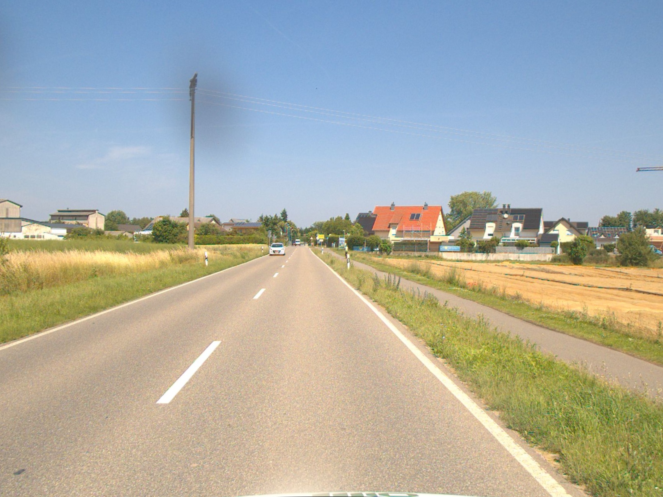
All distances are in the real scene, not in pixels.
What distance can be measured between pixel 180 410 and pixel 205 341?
435 cm

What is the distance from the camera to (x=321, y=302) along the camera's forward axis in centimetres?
1732

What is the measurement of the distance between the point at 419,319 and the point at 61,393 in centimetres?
752

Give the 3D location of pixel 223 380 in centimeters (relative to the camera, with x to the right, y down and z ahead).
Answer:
(-120, 141, 746)

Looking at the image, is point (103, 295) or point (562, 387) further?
point (103, 295)

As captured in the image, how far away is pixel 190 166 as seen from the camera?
44.5 metres

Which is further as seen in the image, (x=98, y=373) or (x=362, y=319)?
(x=362, y=319)

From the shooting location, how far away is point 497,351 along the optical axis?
967 centimetres

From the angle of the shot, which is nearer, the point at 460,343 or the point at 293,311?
the point at 460,343

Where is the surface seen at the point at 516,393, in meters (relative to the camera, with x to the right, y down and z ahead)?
(1.81, 1.35, 6.56)

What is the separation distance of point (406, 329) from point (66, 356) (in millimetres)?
6052

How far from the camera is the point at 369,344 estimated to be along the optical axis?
34.4ft

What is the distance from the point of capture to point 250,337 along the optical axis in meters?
10.8

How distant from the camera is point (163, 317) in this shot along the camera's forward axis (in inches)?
541

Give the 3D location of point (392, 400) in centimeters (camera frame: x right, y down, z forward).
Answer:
(62, 147, 679)

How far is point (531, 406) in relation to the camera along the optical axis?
6.07 meters

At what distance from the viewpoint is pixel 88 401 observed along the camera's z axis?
6.48 meters

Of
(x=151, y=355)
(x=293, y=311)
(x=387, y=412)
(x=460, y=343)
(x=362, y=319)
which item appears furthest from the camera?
(x=293, y=311)

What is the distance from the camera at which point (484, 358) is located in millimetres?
8561

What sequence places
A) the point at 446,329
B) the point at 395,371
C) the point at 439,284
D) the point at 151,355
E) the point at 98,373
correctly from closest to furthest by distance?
the point at 98,373 < the point at 395,371 < the point at 151,355 < the point at 446,329 < the point at 439,284

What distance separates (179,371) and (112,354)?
1.78 m

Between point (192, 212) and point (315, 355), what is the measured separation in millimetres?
36686

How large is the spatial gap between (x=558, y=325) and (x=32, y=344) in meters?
12.8
